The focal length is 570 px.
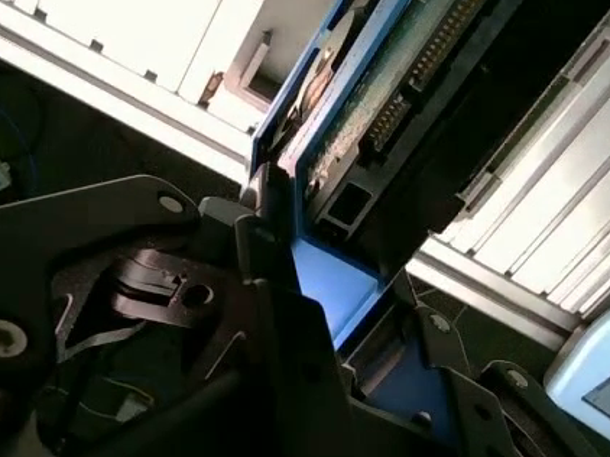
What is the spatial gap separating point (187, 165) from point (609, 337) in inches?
39.15

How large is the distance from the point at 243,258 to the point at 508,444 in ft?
0.178

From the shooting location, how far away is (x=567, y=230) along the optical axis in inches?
18.22

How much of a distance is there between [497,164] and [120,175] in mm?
1039

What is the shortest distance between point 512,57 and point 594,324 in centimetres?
42.4

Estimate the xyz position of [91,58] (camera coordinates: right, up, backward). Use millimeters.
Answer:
(-145, 115, -386)

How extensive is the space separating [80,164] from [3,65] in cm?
24.8

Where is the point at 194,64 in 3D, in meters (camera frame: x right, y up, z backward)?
(-0.076, 0.111, -0.393)

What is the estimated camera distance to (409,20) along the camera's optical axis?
131mm

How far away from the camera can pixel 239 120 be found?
411mm

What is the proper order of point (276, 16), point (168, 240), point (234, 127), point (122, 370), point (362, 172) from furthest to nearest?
point (122, 370)
point (234, 127)
point (276, 16)
point (362, 172)
point (168, 240)

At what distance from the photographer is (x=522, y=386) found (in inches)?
4.75

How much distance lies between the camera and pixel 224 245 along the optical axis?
115 mm

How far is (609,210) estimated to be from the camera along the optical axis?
456 mm

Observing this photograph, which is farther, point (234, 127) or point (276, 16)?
point (234, 127)

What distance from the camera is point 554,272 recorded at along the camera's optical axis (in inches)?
18.87

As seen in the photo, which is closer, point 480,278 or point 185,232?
point 185,232

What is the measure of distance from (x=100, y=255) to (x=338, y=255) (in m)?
0.055

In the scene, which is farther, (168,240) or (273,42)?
(273,42)

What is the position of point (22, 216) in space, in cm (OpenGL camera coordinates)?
(-4.4, 0.2, -8.6)

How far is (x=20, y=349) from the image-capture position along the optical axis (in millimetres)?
66

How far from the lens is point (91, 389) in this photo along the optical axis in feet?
4.976

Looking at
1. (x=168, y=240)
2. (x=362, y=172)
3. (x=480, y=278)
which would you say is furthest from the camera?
(x=480, y=278)
